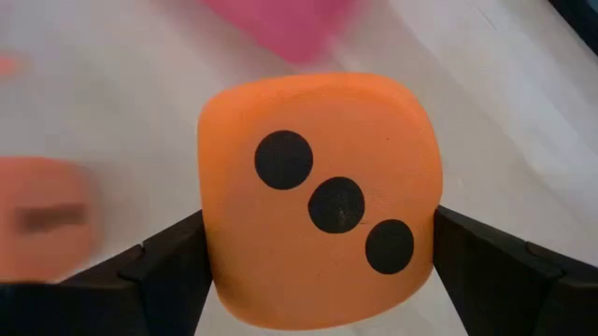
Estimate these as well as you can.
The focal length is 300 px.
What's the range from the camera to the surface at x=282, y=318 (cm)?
Roughly 8.8 cm.
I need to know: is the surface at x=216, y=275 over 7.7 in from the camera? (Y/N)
N
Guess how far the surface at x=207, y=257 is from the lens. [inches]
That's 3.6 in.
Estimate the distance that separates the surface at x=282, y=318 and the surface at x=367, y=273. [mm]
Best guess: 28 mm.
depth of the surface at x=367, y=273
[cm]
I'd say 9.1 cm.
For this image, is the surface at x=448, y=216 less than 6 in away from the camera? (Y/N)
Y
